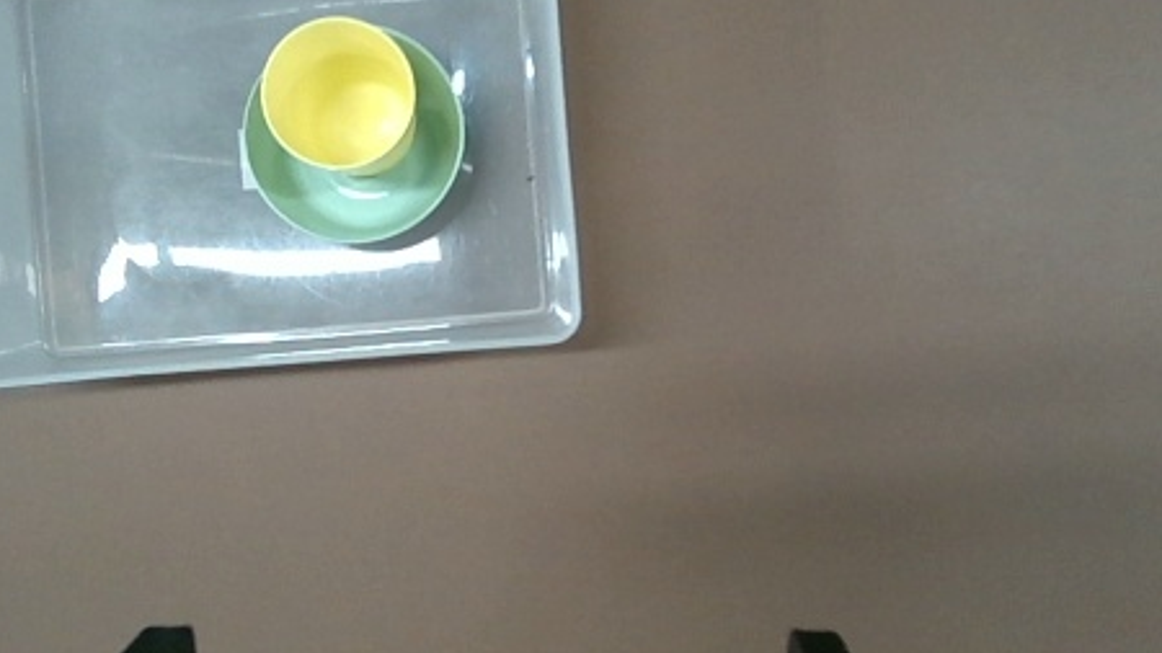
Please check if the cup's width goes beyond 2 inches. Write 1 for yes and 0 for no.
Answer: 1
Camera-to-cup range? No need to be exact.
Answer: 19 inches
